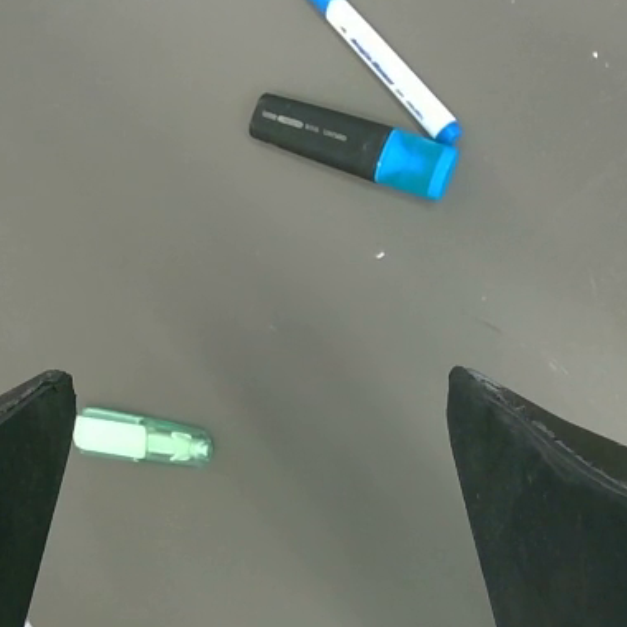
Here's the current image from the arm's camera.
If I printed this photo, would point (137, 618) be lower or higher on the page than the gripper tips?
In the photo, point (137, 618) appears lower than the gripper tips.
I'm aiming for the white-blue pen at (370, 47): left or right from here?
Right for the white-blue pen at (370, 47).
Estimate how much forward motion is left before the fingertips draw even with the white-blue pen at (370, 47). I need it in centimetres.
21.7 centimetres.
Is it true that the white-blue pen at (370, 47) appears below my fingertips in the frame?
No.
